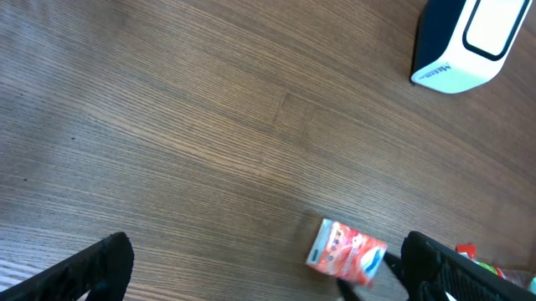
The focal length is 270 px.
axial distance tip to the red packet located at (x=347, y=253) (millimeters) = 130
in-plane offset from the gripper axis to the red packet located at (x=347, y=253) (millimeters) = right: 79, down: 142
